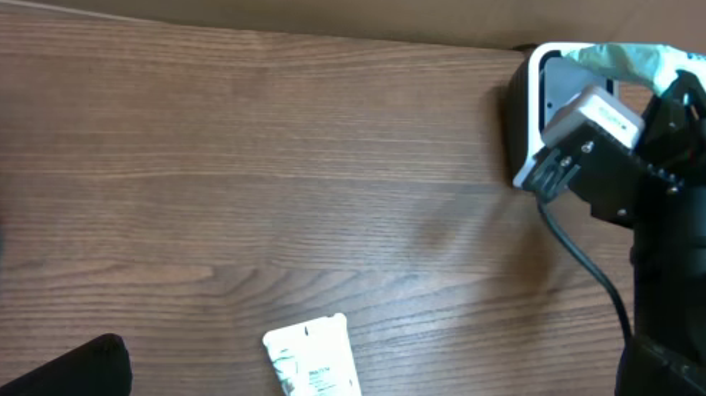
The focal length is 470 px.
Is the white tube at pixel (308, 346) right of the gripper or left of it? Looks like left.
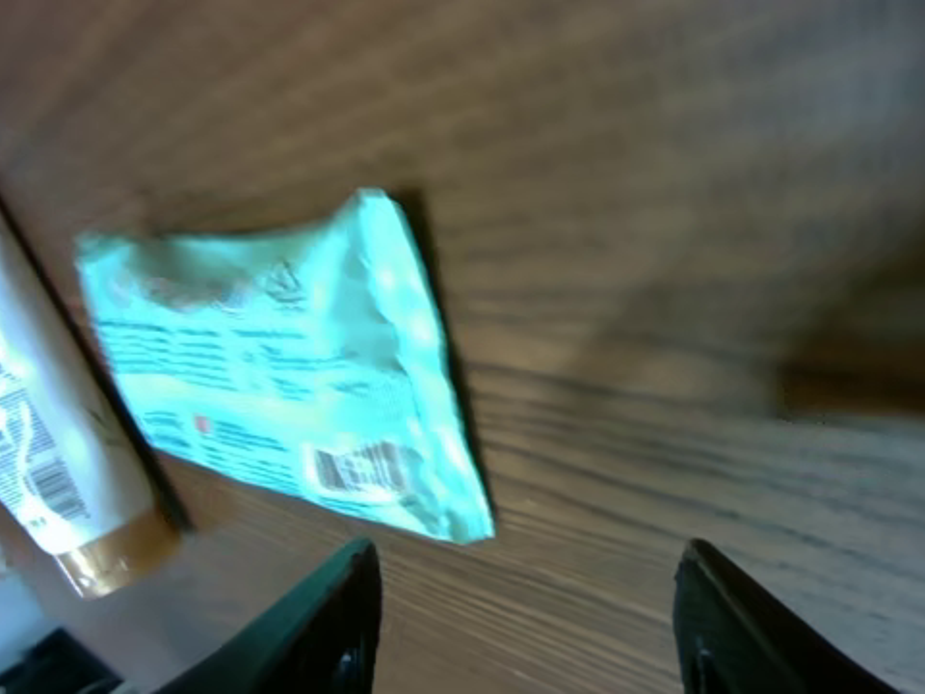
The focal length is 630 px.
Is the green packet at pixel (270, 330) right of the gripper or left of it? Looks like left.
